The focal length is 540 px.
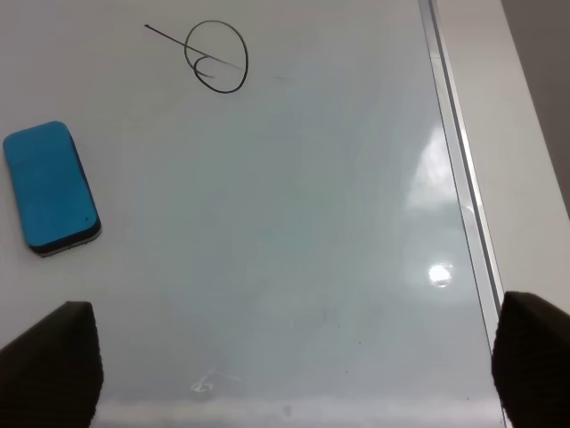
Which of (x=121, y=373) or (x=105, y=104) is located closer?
(x=121, y=373)

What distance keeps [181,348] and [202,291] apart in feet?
0.144

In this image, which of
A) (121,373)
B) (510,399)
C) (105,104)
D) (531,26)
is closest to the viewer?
(510,399)

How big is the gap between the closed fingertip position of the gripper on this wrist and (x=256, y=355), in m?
0.264

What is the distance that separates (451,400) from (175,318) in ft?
0.647

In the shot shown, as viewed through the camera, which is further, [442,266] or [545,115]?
[545,115]

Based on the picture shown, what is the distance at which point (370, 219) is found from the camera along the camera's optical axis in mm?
443

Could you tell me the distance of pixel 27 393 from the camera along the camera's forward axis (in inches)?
3.50

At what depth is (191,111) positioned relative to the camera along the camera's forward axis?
1.569 ft

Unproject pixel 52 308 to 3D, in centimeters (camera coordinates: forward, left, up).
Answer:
(37.5, 16.1, -6.5)

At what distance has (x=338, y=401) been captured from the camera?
0.363 metres

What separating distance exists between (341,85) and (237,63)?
10.0cm

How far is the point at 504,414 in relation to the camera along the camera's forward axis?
368 mm

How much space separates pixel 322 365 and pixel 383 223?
12.9 centimetres

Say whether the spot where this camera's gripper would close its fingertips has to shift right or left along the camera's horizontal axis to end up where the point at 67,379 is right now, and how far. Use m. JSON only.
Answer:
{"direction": "left", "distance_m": 0.044}

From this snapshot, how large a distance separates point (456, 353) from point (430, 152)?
0.180 m

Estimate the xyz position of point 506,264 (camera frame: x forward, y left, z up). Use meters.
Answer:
(0.439, -0.176, -0.040)

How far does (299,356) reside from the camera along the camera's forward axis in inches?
14.87

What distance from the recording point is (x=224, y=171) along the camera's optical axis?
1.477ft

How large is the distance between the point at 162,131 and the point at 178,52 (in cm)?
9.7

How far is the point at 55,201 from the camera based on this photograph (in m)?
0.402

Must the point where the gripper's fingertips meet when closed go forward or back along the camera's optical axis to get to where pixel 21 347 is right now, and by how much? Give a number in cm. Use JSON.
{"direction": "back", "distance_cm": 2.4}

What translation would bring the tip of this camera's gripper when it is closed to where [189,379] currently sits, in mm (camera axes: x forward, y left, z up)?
(241, 67, -79)

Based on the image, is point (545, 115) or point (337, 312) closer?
point (337, 312)

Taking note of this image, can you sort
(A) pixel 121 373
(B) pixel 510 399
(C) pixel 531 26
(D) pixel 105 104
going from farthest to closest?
(C) pixel 531 26
(D) pixel 105 104
(A) pixel 121 373
(B) pixel 510 399

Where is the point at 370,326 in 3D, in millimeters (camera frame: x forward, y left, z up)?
(395, -61, -81)

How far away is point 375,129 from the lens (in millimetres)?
491
